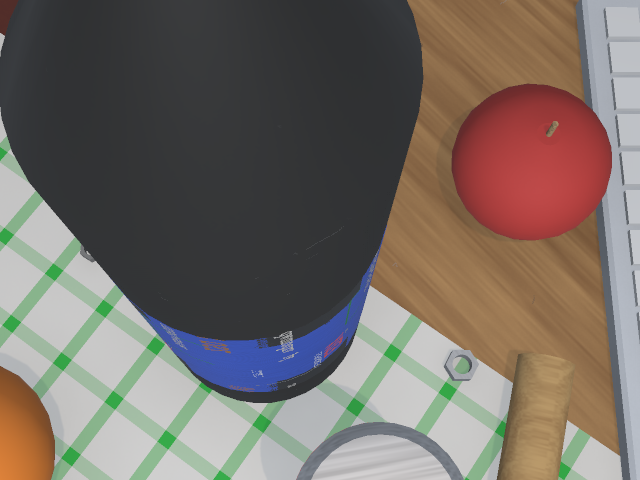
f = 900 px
> So which is further, the spot at column 189, row 359 or the nut at column 470, row 360?
a. the nut at column 470, row 360
b. the spot at column 189, row 359
a.
> Tell me the distance from the camera to the spot at column 49, row 47.
a. 6 cm
b. 9 cm
c. 15 cm
d. 4 cm
c.
> Give me the depth of the spot at column 625, row 39.
a. 44 cm
b. 84 cm
a.
> Depth order question: does the spot at column 290, row 55 come after the spot at column 638, row 36 going away from the camera?
a. No
b. Yes
a.
